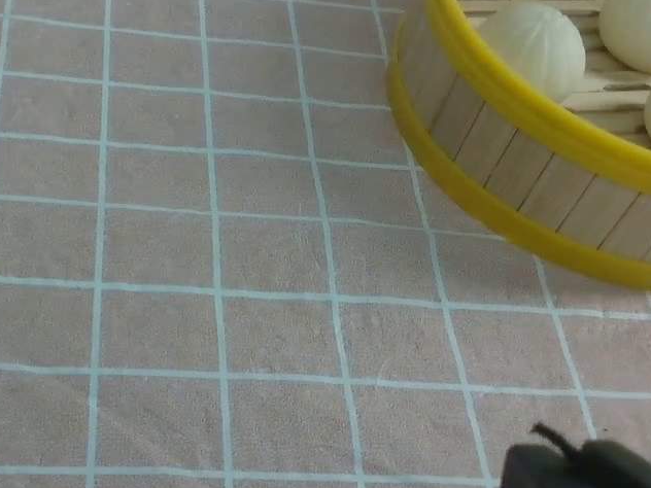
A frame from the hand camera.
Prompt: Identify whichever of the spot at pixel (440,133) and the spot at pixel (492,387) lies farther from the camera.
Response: The spot at pixel (440,133)

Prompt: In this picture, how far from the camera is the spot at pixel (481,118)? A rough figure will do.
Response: ~41 centimeters

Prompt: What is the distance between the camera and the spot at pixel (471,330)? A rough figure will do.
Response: ~39 centimeters

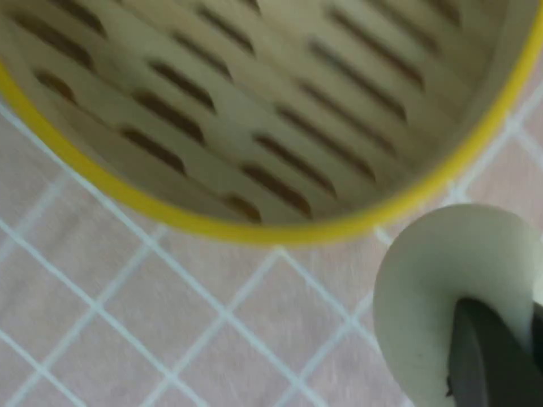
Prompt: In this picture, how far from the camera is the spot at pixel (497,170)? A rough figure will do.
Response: ~26 centimeters

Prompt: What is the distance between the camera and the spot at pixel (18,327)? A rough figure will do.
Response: ~26 centimeters

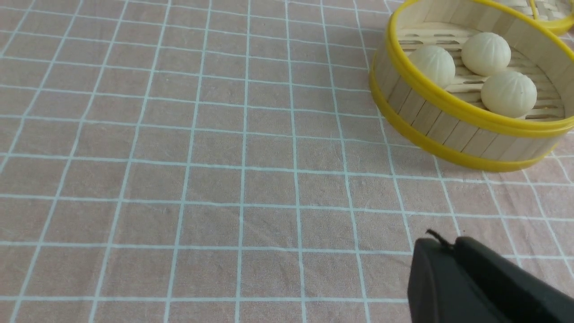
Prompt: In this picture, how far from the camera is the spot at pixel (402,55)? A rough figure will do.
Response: ~39 centimeters

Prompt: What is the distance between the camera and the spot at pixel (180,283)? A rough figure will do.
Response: ~29 centimeters

